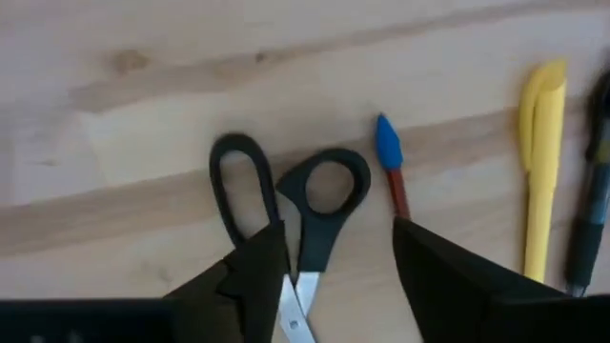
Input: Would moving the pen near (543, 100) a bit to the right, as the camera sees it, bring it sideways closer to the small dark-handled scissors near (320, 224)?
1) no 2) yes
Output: 1
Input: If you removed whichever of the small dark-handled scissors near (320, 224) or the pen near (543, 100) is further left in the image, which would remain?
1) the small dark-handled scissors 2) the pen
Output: 2
